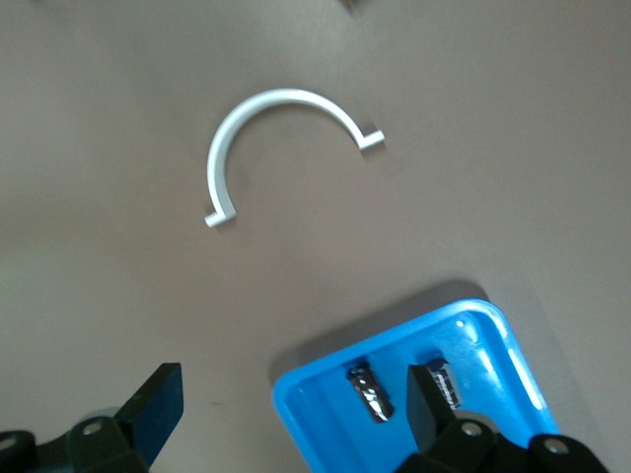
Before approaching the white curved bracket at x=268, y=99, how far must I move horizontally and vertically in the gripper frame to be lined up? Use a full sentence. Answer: In the gripper's own frame, pointing the fingers straight at the white curved bracket at x=268, y=99 calls for a shift of 3.8 centimeters to the left and 18.0 centimeters up.
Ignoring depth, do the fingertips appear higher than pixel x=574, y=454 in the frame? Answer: Yes.
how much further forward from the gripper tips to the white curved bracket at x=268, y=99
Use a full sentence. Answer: Ignoring sideways offset, the white curved bracket at x=268, y=99 is ahead of the fingertips along the gripper's pointing direction by 21.7 centimeters.
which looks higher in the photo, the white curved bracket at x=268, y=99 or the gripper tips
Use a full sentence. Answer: The white curved bracket at x=268, y=99 is higher in the photo.
